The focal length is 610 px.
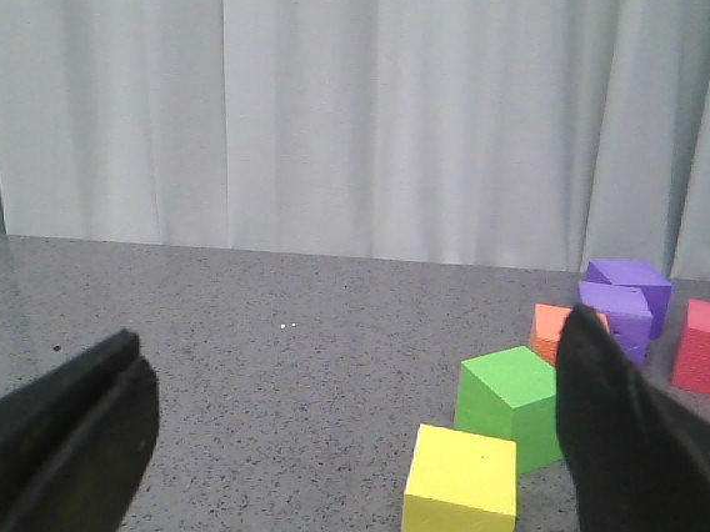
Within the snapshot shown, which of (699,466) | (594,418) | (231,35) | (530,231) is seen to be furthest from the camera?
(530,231)

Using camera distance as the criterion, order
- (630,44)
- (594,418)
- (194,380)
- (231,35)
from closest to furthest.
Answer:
(594,418) < (194,380) < (630,44) < (231,35)

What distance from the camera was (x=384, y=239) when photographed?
30.38 inches

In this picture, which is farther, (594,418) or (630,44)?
(630,44)

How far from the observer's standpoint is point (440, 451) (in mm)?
367

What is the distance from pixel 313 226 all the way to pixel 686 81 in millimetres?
458

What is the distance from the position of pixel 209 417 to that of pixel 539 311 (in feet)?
0.946

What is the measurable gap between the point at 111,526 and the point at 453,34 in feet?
2.209

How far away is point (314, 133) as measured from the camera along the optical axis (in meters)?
0.728

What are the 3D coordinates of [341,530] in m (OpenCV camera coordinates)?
(-0.008, 0.165, 0.391)

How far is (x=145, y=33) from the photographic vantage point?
697 mm

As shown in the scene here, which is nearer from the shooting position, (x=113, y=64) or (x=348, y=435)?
(x=348, y=435)

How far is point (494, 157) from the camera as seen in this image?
2.348 feet

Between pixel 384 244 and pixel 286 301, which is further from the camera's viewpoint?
pixel 384 244

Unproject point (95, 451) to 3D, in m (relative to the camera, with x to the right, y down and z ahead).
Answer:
(-0.033, 0.024, 0.081)

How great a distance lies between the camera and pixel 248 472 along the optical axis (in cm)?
43.4

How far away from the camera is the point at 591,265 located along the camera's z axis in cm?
63.3

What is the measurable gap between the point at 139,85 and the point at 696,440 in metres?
0.753

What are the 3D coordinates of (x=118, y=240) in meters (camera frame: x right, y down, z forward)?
(-0.307, -0.034, 0.806)

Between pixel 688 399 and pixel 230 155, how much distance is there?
0.546 m

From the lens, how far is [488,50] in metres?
0.676

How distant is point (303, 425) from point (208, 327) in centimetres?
17.8

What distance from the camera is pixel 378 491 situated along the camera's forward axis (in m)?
0.421
